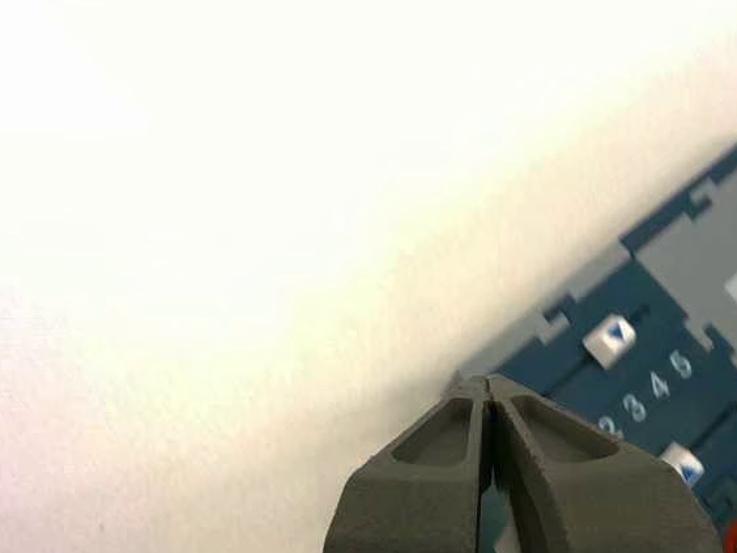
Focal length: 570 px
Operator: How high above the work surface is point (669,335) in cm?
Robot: ~8.7cm.
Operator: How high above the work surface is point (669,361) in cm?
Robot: ~8.7cm.
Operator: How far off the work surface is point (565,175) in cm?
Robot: ~0.0cm.
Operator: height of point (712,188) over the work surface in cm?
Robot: ~8.7cm.
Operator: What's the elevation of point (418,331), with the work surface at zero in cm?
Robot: ~0.0cm.
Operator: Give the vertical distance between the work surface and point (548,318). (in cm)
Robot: ~8.7cm.
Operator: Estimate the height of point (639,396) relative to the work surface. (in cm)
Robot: ~8.7cm.
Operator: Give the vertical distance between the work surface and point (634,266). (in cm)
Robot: ~8.7cm.
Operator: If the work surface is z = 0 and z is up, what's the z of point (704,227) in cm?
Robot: ~8.7cm.
